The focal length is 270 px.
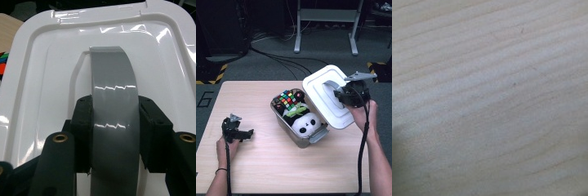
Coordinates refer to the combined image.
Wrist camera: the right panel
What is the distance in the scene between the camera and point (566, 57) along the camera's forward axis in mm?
114

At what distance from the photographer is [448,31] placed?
0.392 feet

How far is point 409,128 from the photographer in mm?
100

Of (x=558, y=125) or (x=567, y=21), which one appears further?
(x=567, y=21)

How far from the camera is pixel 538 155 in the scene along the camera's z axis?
0.317 feet

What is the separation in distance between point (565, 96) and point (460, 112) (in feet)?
0.14

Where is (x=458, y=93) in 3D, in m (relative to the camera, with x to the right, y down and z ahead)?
(-0.013, -0.002, 0.107)

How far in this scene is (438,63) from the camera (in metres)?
0.11

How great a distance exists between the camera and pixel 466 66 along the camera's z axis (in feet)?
0.37

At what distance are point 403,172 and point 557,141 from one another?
0.06m

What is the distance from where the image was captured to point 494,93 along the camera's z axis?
107mm

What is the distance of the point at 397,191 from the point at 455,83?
0.04m

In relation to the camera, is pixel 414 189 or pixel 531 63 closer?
pixel 414 189

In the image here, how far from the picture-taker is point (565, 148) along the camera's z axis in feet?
0.32

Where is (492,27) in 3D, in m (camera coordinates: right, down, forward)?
(0.001, -0.032, 0.120)

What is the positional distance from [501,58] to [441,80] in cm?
2.7
